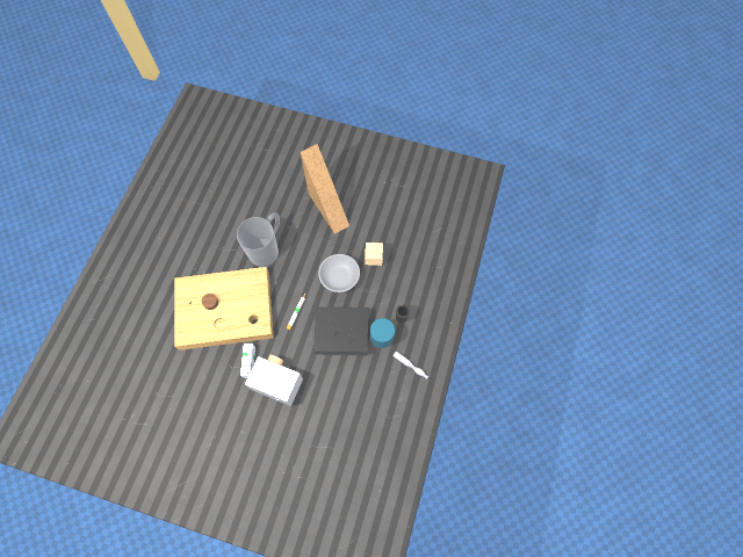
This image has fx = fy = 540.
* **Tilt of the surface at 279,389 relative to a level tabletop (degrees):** 1 degree
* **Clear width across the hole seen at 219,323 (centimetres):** 2.5 centimeters
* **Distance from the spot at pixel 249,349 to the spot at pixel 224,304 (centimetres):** 11.7 centimeters
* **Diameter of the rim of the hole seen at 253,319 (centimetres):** 2.1 centimeters
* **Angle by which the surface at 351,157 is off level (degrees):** 0 degrees
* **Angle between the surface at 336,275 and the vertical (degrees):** 88 degrees
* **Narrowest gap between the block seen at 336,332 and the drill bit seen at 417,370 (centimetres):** 5.4 centimeters
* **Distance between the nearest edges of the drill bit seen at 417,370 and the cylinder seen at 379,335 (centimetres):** 2.0 centimeters
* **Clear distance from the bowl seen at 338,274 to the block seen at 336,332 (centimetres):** 3.5 centimeters
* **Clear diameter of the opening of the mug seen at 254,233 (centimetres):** 7.5 centimeters
